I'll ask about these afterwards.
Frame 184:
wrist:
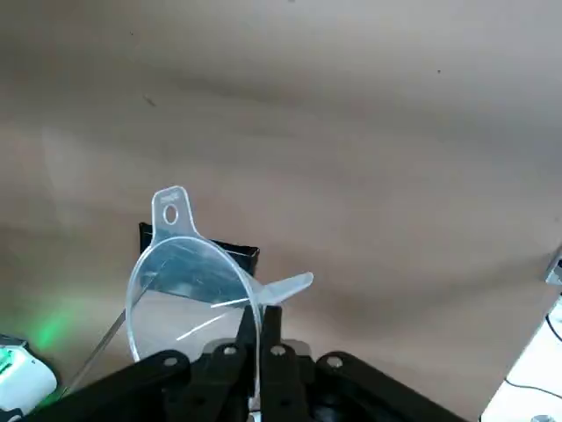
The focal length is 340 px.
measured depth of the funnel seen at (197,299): 201 mm
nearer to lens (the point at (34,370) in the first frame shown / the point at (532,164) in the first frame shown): the point at (532,164) in the first frame shown
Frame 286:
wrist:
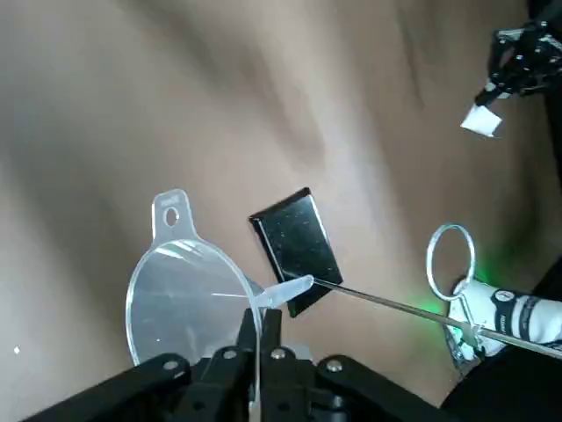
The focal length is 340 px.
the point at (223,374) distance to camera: 97 mm
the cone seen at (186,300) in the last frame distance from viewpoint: 207 mm
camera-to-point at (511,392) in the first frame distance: 656 mm
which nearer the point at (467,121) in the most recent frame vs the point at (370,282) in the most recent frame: the point at (467,121) in the most recent frame
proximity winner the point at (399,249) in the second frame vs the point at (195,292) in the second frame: the point at (195,292) in the second frame
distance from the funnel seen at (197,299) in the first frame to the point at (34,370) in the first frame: 796 mm
